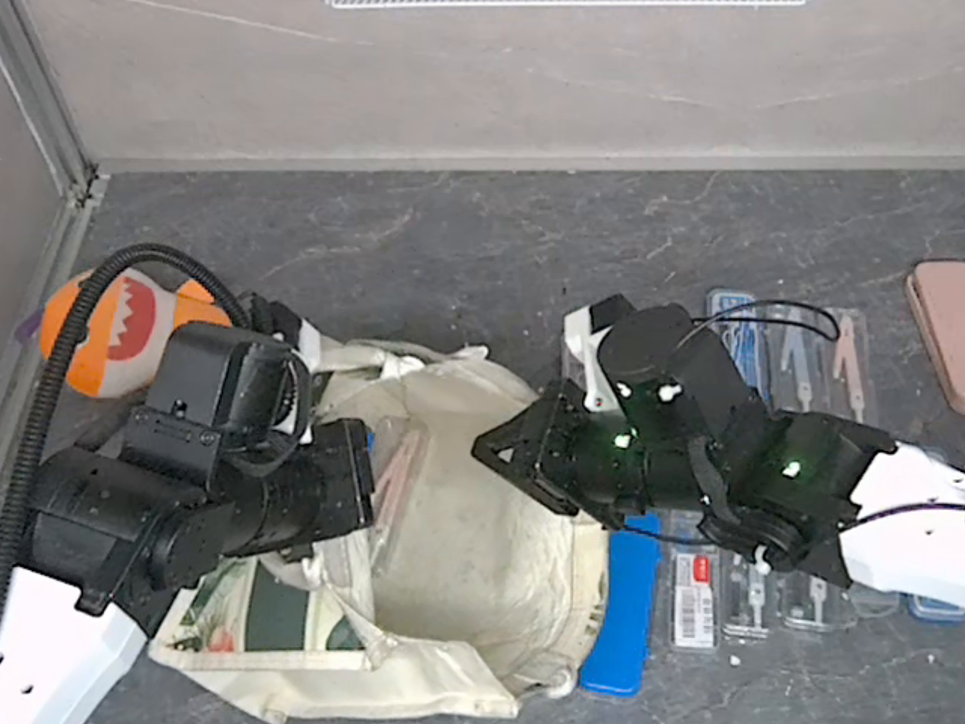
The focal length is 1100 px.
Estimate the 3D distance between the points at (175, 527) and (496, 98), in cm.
77.1
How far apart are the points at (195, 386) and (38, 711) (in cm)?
16.0
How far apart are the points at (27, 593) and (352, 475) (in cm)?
20.7
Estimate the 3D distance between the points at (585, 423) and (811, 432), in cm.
15.0
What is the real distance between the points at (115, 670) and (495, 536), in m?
0.439
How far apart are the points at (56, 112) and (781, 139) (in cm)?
80.0
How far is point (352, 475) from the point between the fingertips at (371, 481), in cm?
11.0
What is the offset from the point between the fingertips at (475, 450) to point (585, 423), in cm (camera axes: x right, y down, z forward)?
7.4, -3.0, -7.6
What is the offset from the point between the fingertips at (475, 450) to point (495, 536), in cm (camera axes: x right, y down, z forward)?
0.7, 9.1, 12.4
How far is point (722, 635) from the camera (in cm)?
88.5
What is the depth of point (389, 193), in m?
1.216
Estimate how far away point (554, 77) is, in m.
1.179
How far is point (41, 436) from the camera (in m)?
0.502
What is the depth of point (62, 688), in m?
0.451
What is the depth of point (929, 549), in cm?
52.8
